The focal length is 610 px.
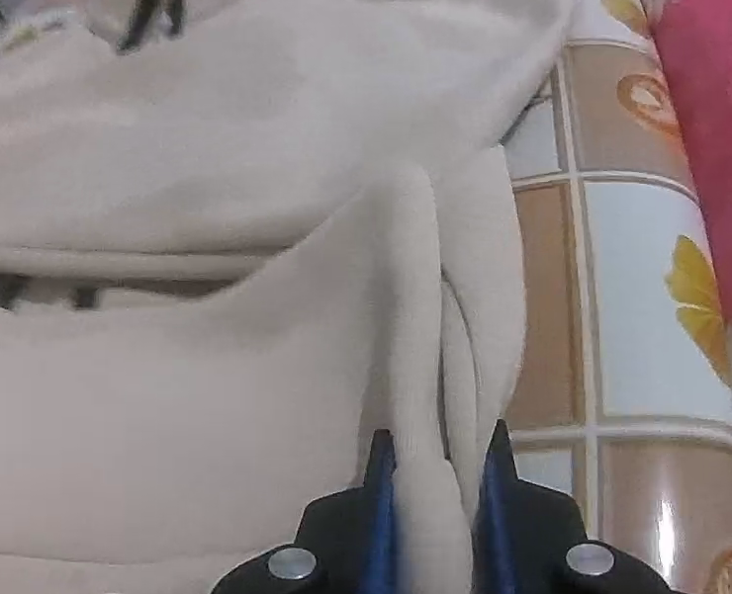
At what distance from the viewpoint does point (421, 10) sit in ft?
0.92

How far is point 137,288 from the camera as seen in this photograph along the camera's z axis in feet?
0.72

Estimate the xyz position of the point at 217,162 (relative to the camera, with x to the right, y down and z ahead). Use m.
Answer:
(-0.059, -0.053, 0.233)

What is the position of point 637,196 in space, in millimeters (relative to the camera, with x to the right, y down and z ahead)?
(92, -35, 193)

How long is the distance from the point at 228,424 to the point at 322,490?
36mm

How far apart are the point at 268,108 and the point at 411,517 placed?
7.72 inches

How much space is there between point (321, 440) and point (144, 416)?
0.192 feet

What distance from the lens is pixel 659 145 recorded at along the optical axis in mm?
208

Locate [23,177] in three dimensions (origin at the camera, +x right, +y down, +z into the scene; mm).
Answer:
(-172, -59, 265)

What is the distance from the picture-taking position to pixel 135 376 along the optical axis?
0.599ft

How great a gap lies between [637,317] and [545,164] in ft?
0.24

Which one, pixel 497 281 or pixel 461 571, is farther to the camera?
pixel 497 281

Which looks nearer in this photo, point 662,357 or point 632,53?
point 662,357

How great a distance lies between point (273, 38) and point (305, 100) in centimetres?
6.2

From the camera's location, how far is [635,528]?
0.13 m

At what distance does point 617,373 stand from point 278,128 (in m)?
0.16

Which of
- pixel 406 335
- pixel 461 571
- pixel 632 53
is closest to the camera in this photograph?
pixel 461 571

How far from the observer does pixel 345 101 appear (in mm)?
243

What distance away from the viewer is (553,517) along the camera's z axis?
0.302ft

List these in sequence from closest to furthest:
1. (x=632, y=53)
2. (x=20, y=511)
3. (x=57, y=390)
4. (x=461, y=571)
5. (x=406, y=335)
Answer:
(x=461, y=571)
(x=406, y=335)
(x=20, y=511)
(x=57, y=390)
(x=632, y=53)

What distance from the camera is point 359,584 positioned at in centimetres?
8.0

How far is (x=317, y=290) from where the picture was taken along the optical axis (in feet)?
0.56

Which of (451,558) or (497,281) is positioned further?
(497,281)
